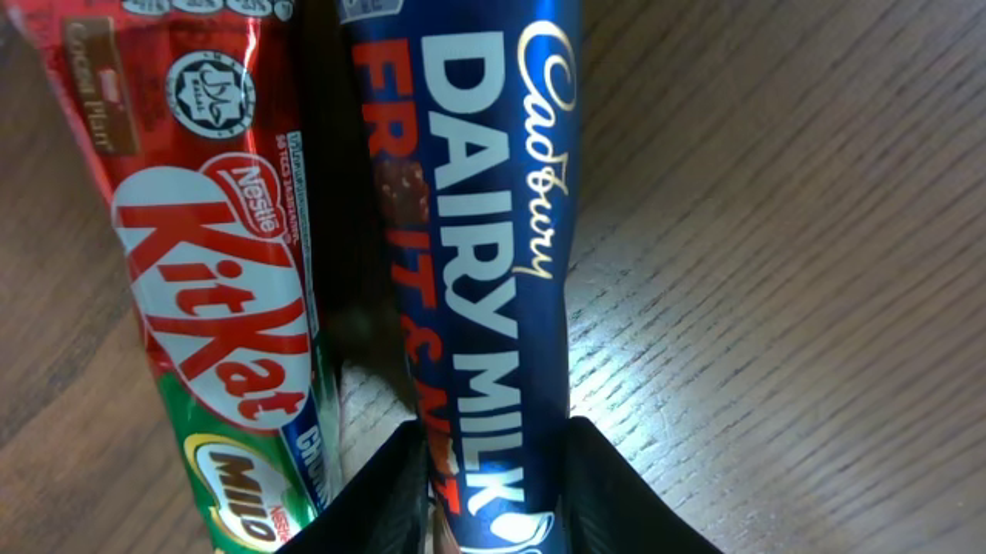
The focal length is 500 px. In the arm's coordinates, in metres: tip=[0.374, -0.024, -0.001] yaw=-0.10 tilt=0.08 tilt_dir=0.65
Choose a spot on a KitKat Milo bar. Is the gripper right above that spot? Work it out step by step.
KitKat Milo bar: pixel (170, 70)
Spot straight below the gripper: (487, 458)
Offset right in the picture ≈ -0.038 m
Offset up in the picture ≈ 0.069 m
Picture right, in the arm's axes = (cos(yaw), sin(yaw)) = (cos(-0.10), sin(-0.10)) = (0.995, -0.100)
Picture up, in the arm's axes = (-sin(yaw), cos(yaw)) = (0.100, 0.995)
Move = offset right × picture right + offset up × picture up = -0.038 × (0.995, -0.100) + 0.069 × (0.100, 0.995) = (-0.031, 0.072) m
Target = tip + move = (0.374, -0.024) + (-0.031, 0.072) = (0.343, 0.048) m
Distance to move = √((-0.031)² + 0.072²) = 0.078 m
Lined up (within 0.02 m)? 0.078 ≥ 0.02, so no
